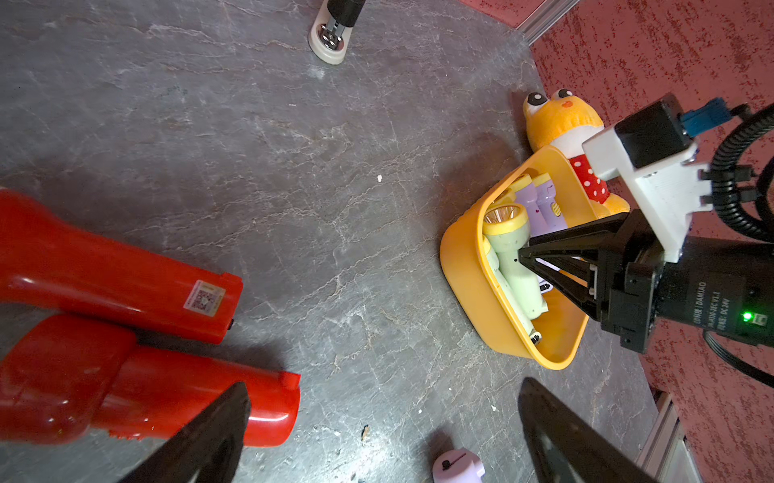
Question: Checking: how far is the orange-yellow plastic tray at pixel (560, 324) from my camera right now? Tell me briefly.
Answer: Roughly 29.0 cm from the viewpoint.

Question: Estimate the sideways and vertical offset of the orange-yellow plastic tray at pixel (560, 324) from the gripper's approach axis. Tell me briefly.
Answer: Move 18.8 cm right and 11.9 cm down.

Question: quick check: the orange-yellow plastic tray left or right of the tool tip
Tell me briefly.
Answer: I'd say right.

